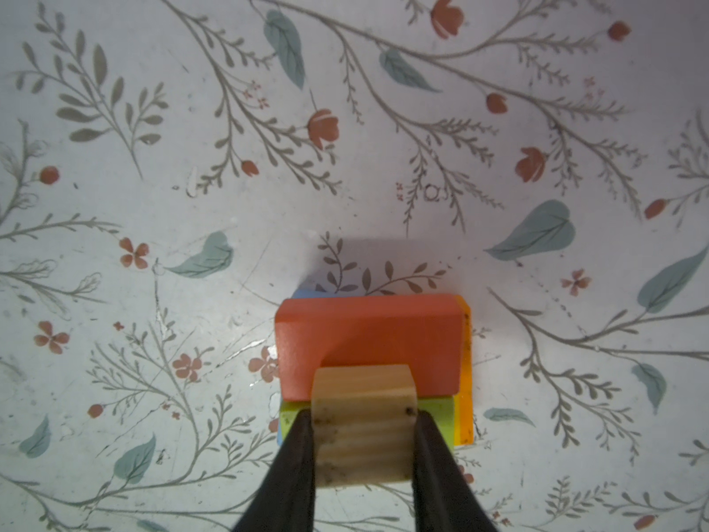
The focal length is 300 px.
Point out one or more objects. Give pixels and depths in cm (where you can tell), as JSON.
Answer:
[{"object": "small tan block", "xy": [362, 387], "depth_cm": 8.6}, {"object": "orange slab", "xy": [465, 368]}, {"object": "red block", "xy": [366, 340], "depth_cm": 9.5}, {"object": "lime-green block", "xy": [442, 410], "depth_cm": 10.1}]

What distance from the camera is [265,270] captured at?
122mm

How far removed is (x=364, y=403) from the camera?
0.273ft

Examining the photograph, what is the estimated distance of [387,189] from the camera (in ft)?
0.366

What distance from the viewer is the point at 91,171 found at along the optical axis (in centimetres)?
11.4

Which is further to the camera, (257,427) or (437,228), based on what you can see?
(257,427)

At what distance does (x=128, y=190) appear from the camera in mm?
115

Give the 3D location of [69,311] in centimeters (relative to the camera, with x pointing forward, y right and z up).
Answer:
(12.9, -11.9, -1.8)

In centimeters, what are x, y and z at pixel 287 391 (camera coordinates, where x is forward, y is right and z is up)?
(10.0, -2.2, -3.9)

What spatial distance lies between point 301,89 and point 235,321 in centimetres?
8.9

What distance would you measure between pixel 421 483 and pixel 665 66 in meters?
0.151

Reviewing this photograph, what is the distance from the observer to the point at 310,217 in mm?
115

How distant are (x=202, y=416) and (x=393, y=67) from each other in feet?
0.521

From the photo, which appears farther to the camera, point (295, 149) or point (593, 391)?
point (593, 391)

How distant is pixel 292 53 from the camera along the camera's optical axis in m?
0.101

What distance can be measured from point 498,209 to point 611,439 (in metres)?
0.120

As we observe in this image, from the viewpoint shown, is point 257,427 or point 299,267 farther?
point 257,427

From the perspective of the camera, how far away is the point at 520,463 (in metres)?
0.142
